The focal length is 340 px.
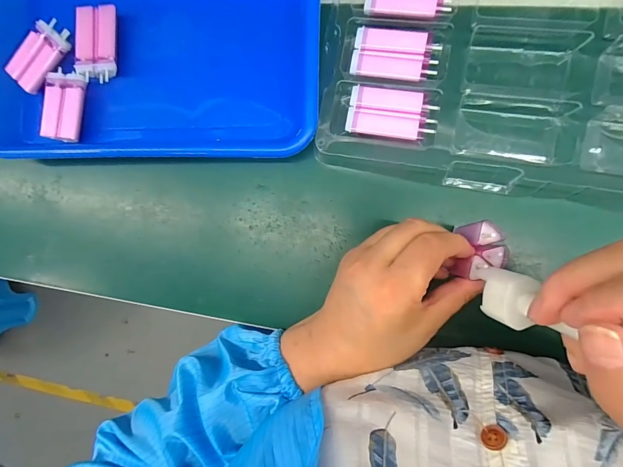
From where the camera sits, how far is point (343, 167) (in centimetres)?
30.6

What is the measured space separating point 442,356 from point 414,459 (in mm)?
78

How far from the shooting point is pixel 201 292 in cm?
31.5

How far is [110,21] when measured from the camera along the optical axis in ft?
1.025

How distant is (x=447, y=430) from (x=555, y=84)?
0.276m

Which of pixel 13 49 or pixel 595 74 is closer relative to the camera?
pixel 595 74

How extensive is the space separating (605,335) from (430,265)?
88 mm

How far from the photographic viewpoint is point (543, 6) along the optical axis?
29.1cm

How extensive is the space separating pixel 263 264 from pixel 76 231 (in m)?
0.195

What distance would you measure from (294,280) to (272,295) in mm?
25

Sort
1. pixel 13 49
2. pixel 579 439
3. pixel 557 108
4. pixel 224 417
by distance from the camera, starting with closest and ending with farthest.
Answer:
1. pixel 579 439
2. pixel 224 417
3. pixel 557 108
4. pixel 13 49

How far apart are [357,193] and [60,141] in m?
0.297

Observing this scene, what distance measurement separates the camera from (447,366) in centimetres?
22.9

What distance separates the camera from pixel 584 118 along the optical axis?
0.917ft

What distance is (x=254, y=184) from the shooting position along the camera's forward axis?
1.034ft

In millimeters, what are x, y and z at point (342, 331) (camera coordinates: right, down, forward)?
(20, 66, 234)

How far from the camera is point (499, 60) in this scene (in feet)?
0.953

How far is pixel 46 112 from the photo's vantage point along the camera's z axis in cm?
31.8

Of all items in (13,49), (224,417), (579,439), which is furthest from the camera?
(13,49)

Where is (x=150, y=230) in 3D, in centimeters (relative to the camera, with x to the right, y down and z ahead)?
(-15.9, -0.3, 32.8)

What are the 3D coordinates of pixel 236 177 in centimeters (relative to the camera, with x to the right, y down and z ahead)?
(-7.1, -5.3, 31.7)

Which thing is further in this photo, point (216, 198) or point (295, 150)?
point (216, 198)

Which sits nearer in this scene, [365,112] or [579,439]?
[579,439]
